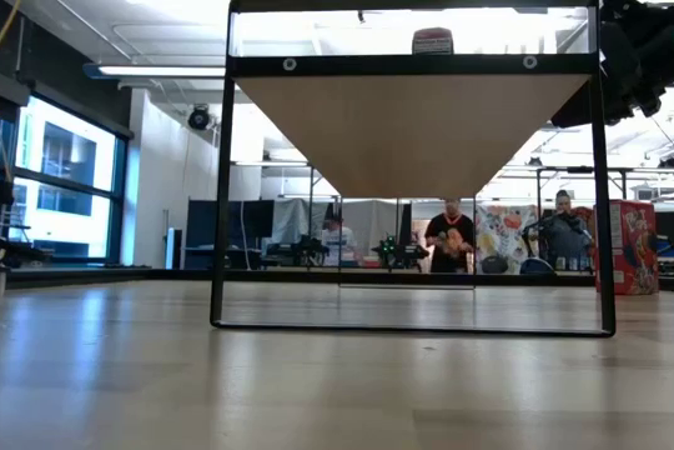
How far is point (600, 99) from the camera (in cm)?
42.4
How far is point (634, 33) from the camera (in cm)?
40.6
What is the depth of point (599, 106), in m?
0.426
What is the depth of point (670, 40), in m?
0.388
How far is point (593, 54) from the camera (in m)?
0.414
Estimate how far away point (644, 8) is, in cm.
40.0
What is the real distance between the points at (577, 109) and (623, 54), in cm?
9.2
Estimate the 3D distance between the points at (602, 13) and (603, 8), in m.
0.005
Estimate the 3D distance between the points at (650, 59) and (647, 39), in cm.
2.2
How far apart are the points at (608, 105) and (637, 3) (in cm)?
9.7
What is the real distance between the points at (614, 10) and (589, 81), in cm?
6.8
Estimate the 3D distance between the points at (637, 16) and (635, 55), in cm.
8.6
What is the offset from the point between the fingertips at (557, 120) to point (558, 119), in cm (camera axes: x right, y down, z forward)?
-0.6, 0.3, -1.7
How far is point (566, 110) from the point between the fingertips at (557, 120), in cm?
2.6
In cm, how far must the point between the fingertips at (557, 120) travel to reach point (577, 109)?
3.6
